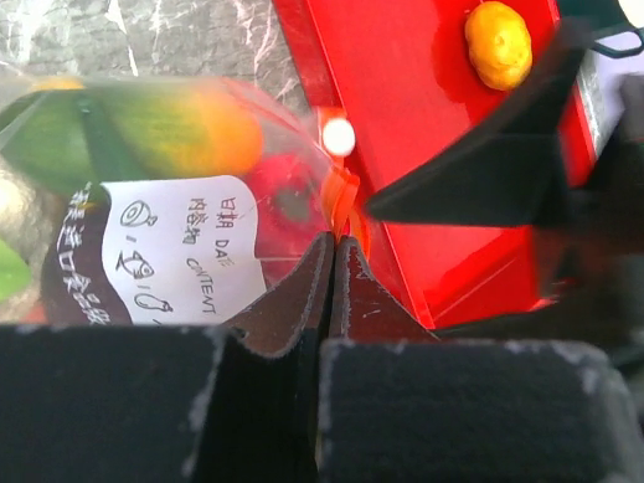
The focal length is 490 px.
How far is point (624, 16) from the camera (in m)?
0.509
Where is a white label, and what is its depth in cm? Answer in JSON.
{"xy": [180, 262], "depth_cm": 18.7}
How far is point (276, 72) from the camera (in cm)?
40.1
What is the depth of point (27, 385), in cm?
3.1
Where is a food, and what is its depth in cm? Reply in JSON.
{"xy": [498, 35], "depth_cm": 48.3}
